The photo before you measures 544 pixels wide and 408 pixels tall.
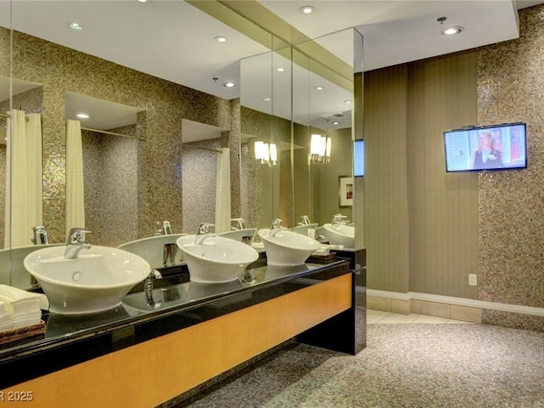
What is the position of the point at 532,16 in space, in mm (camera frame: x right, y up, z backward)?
(2447, 1763, -3490)

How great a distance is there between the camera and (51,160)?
1.94 metres

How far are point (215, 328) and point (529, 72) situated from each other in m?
3.69

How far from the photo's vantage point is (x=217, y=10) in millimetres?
2742

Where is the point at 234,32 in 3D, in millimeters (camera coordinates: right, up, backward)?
(-285, 1315, -2929)

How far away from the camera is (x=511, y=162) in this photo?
358 cm

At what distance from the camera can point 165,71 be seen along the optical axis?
249cm

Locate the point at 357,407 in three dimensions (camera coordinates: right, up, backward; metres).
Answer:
(0.52, -1.25, -2.32)

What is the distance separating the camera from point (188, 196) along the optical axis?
258cm

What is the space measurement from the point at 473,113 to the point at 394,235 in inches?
60.5

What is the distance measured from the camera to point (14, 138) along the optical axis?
1791 millimetres

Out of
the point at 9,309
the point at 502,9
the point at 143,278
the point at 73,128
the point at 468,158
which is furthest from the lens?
the point at 468,158

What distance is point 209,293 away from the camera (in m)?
1.97

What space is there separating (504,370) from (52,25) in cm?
364

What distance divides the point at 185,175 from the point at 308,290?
115 centimetres

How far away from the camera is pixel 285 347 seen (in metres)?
3.32

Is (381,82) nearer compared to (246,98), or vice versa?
(246,98)

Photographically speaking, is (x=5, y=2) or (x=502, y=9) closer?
(x=5, y=2)

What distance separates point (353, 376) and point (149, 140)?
2.17 m

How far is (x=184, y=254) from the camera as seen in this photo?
222 centimetres

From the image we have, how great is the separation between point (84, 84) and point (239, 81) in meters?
1.24

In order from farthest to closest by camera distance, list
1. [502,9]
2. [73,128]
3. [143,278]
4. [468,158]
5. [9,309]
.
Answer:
[468,158] → [502,9] → [73,128] → [143,278] → [9,309]
